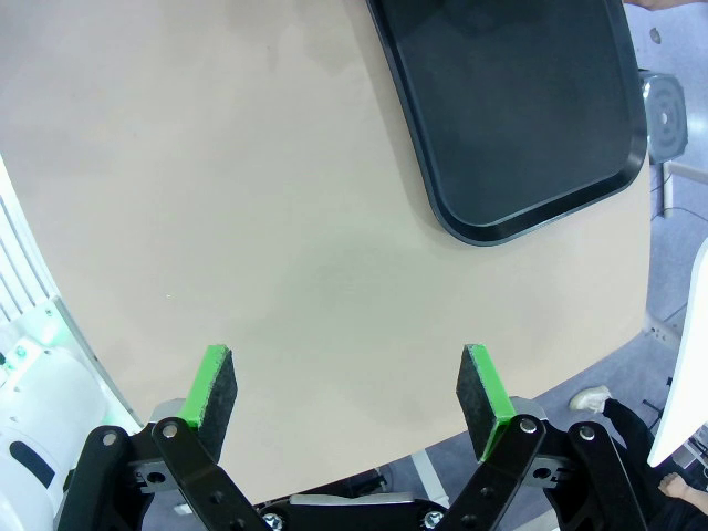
**Can you tell how far pixel (x=105, y=320) is from the camera?**
0.294 meters

**Tell me the distance from the camera to pixel (x=621, y=509).**
0.061 meters

**Roughly how far is pixel (x=621, y=509) from pixel (x=262, y=191) in the actual scene?**
0.281 meters

**how far away is pixel (x=232, y=492) from the camera in this shot**
0.070 meters

**How far from pixel (x=628, y=397) is pixel (x=105, y=320)?**
2.566 meters

**How far from the camera would you say pixel (x=200, y=498) is?**
0.067 meters

**How far is pixel (x=262, y=191) from where the picture was taken?**
0.286 meters

